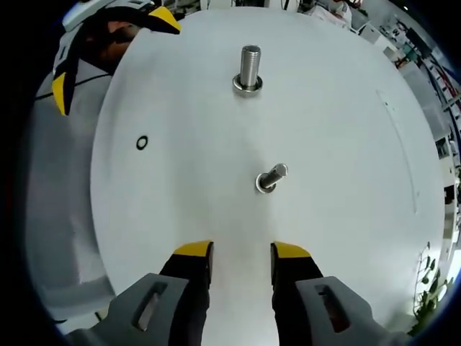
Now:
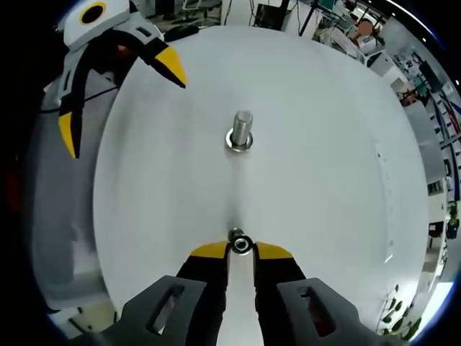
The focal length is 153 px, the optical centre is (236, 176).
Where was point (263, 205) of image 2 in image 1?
[286, 147]
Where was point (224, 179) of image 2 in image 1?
[236, 123]
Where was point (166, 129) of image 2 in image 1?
[166, 88]
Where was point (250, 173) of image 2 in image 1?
[264, 114]
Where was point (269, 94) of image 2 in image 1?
[268, 51]
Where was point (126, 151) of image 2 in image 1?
[123, 118]
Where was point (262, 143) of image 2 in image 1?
[271, 88]
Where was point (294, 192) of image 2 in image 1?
[316, 132]
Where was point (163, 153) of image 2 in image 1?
[165, 109]
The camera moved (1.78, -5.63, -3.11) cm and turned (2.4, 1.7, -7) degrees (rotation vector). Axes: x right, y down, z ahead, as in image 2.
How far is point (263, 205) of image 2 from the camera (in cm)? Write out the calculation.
In image 1: (286, 147)
Lens distortion: small
Without the rotation = (286, 147) rotated by (-2.4, -1.7, 7) degrees = (283, 160)
Disparity in y = 160 − 205 = -45 px
Pixels from centre = 160 − 176 = -16 px
Depth = (focal length × move down − pixels from centre × move ahead) / disparity = (153 × (-5.63) − (-16) × (-3.11)) / (-45) = (-861.39 − 49.76) / (-45) = -911.15 / (-45) = 20.2 cm
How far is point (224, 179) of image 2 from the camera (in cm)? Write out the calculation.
In image 1: (236, 123)
Lens distortion: small
Without the rotation = (236, 123) rotated by (-2.4, -1.7, 7) degrees = (237, 130)
Disparity in y = 130 − 179 = -49 px
Pixels from centre = 130 − 176 = -46 px
Depth = (focal length × move down − pixels from centre × move ahead) / disparity = (153 × (-5.63) − (-46) × (-3.11)) / (-49) = (-861.39 − 143.06) / (-49) = -1004.45 / (-49) = 20.5 cm
